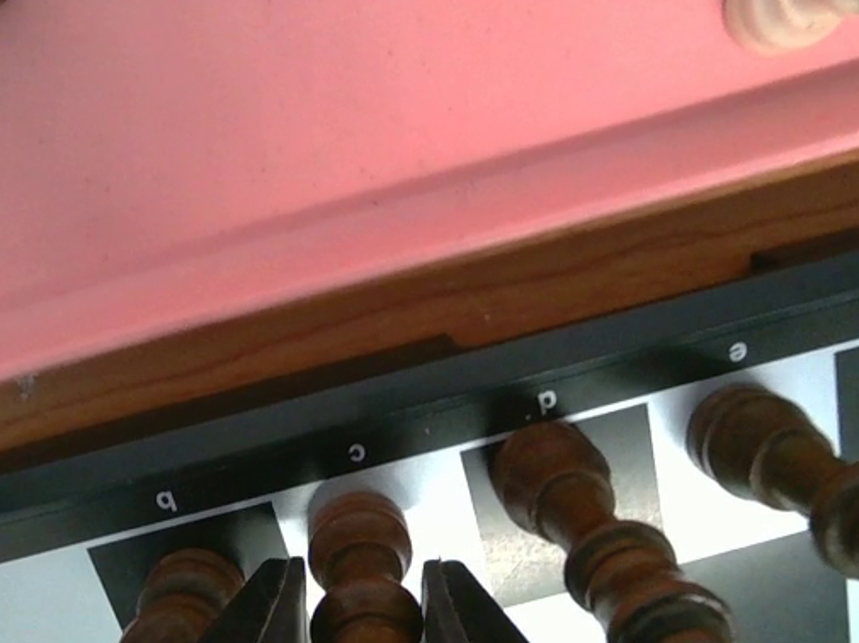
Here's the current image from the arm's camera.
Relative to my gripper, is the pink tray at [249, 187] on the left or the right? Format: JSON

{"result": "left"}

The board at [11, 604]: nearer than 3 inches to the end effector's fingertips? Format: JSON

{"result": true}

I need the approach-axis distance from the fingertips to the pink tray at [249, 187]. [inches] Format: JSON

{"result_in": 1.5}

